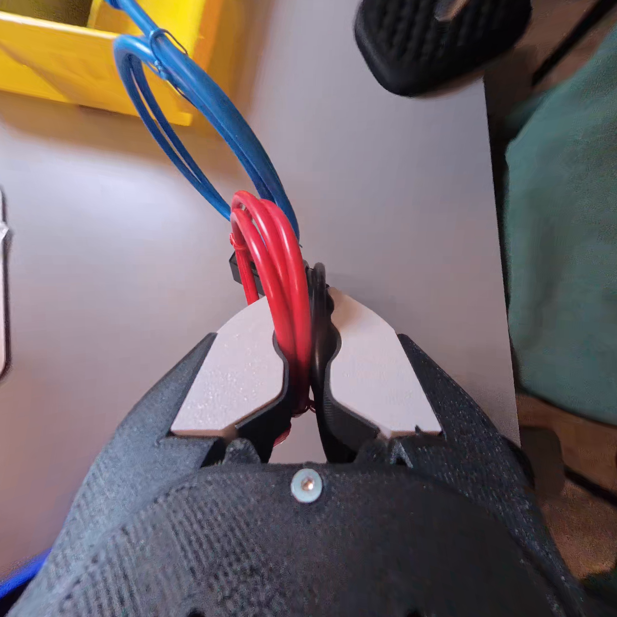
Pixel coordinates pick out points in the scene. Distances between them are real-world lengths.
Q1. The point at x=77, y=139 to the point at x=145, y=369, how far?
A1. 264 millimetres

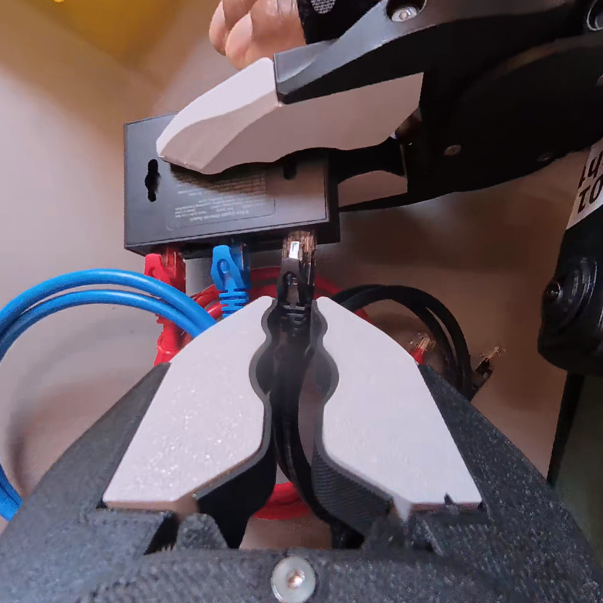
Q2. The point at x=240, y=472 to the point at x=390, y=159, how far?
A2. 133 millimetres

